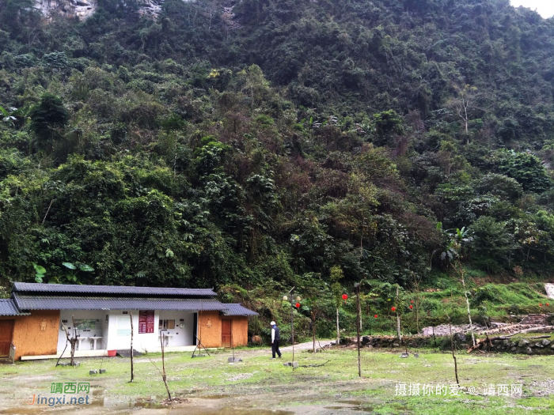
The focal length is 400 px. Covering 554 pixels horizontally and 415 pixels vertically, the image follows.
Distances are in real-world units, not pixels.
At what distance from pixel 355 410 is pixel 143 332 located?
1632 cm

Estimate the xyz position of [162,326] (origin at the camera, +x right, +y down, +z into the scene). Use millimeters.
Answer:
(-6420, 6708, 22594)

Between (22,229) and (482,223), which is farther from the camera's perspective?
(482,223)

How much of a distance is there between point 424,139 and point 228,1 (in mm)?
49958

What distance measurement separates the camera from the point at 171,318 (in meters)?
23.2

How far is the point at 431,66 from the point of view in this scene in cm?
6625

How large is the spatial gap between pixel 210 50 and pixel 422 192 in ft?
136

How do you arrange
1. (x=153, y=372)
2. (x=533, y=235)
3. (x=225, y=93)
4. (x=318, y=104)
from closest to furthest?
(x=153, y=372)
(x=533, y=235)
(x=225, y=93)
(x=318, y=104)

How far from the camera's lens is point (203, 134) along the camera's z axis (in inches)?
1430

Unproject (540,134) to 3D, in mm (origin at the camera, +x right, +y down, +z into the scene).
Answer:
(38369, -10616, 58688)

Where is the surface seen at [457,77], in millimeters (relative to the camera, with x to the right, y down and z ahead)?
(30279, -21960, 67688)

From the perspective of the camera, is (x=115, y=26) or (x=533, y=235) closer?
(x=533, y=235)

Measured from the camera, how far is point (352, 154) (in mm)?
46031

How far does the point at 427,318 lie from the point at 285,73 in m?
44.4

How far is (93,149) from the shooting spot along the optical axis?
110 feet

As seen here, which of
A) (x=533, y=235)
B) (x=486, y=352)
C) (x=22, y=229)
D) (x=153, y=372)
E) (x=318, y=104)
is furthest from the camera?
(x=318, y=104)

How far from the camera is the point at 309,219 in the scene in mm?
33594

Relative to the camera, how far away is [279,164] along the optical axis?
3784 cm

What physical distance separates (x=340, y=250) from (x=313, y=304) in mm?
6577

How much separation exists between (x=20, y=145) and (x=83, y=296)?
2254 cm

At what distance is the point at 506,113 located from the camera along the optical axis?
202ft

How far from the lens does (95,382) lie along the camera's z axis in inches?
444

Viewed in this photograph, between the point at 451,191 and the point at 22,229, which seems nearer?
the point at 22,229
